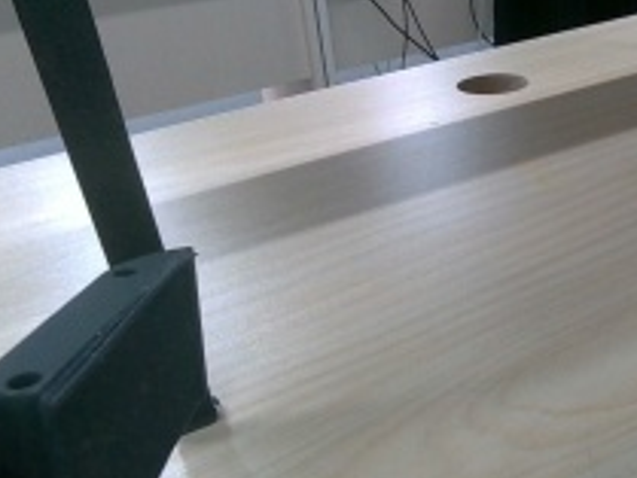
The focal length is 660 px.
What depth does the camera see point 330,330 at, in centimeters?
Roughly 19.9 centimeters from the viewpoint.

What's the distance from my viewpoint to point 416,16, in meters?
Looks like 1.602 meters.

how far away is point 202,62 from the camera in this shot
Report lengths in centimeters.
Estimated at 143.6 centimeters.

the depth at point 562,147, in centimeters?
Point 562,147 sits about 28.9 centimeters away.

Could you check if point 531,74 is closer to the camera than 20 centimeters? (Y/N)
N.

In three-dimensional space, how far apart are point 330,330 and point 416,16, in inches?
That's roughly 60.4 inches.

